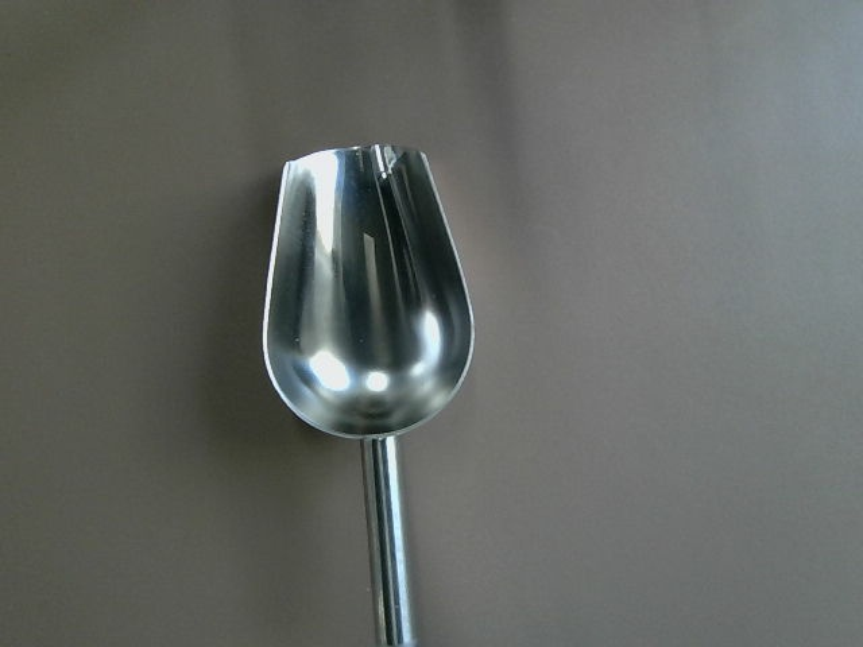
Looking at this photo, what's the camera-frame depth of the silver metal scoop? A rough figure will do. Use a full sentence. Along the camera's viewing axis, the silver metal scoop is 308 mm out.
